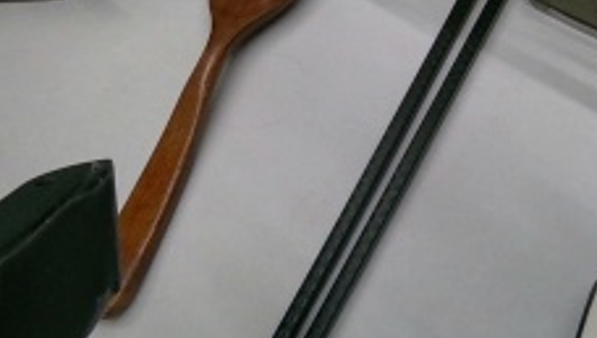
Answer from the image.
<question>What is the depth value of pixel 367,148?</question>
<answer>18.5 centimetres</answer>
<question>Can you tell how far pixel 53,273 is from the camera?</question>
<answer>7.2 centimetres</answer>
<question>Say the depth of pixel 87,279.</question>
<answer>8.0 centimetres</answer>
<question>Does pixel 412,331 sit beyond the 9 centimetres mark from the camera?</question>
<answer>Yes</answer>
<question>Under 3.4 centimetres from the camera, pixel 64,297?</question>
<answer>No</answer>
